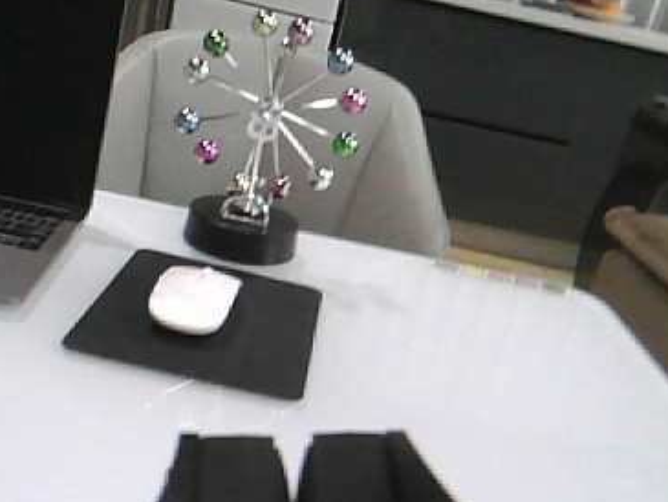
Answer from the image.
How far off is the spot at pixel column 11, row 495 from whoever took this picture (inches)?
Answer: About 17.1 in.
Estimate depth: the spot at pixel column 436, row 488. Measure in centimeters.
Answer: About 10.1 cm.
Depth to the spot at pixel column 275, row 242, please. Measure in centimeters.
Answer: About 80.8 cm.
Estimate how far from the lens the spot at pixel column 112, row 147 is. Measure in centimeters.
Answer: About 98.9 cm.
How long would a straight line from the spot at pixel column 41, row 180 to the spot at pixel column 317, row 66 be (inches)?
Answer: About 16.9 in.
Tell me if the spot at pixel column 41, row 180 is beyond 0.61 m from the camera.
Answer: Yes.
